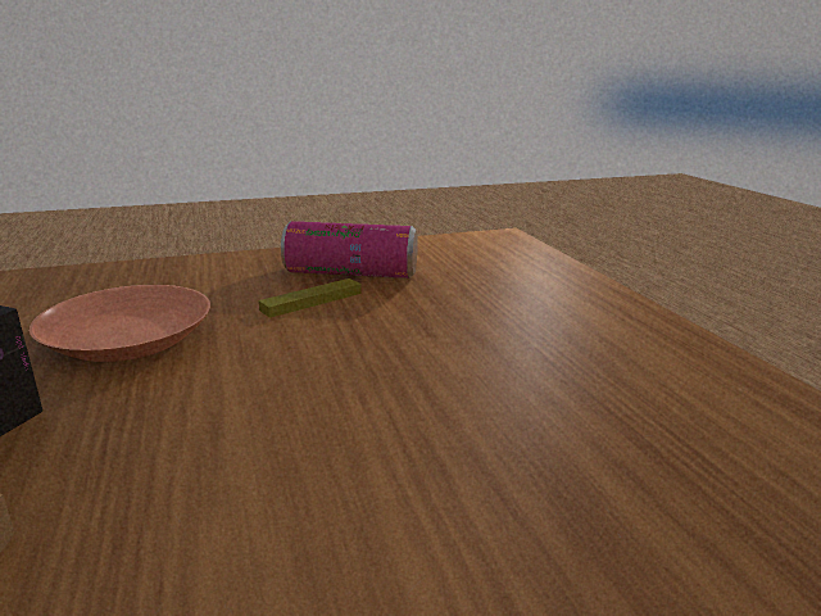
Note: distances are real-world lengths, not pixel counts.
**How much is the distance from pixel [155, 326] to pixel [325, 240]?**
Approximately 0.183 meters.

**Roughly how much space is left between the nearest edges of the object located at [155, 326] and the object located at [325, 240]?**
Approximately 0.106 meters.

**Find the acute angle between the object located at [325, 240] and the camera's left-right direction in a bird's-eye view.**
Approximately 7°.

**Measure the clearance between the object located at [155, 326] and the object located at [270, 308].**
Approximately 0.044 meters.

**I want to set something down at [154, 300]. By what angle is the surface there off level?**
Approximately 40°.

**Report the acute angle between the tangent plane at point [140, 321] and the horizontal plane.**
Approximately 0°.

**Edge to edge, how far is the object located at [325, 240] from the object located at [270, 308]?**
Approximately 0.018 meters.

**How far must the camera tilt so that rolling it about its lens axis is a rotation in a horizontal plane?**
Approximately 67°.

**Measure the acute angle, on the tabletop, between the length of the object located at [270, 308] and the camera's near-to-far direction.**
Approximately 51°.

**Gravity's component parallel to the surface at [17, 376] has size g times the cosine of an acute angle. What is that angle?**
Approximately 0°.

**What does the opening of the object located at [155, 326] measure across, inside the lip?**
Approximately 0.127 meters.

